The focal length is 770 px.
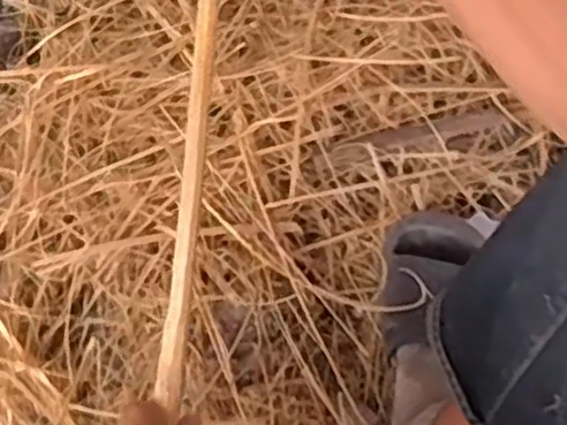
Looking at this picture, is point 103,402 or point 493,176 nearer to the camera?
point 103,402

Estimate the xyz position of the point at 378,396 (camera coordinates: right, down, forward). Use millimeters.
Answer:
(90, 183, 844)

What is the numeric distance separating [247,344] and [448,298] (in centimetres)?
22.8

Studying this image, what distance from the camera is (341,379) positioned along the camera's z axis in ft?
2.728

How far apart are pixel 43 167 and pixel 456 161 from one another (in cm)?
45.0

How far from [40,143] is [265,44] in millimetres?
284

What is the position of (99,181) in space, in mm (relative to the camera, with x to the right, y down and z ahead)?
(-204, -34, 841)

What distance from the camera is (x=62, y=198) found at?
0.821 m

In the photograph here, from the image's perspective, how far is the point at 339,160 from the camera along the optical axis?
0.877 metres

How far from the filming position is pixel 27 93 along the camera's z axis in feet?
2.737

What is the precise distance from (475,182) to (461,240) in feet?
0.258

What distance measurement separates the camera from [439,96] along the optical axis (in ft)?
2.972

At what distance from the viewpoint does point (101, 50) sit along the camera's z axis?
0.867m

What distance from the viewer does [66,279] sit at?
79.5cm

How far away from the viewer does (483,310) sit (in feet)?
2.131

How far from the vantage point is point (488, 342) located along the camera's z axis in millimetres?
649

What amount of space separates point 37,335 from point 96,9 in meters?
0.407

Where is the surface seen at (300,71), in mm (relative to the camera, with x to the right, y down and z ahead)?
(17, -159, 880)

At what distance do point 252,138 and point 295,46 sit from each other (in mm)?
130
